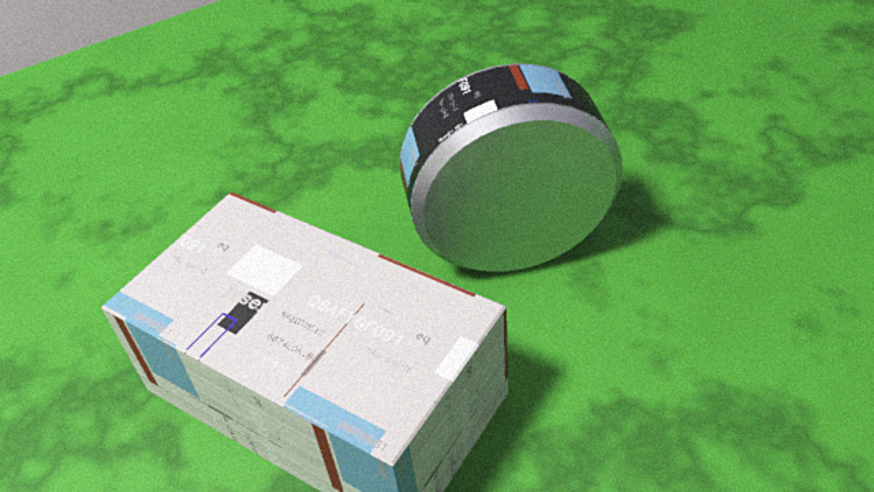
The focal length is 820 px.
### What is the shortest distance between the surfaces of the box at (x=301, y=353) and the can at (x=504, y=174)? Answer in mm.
29

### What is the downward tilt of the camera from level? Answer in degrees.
45

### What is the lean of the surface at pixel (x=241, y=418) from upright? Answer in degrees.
0

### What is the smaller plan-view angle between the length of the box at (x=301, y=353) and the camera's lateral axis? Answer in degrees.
32

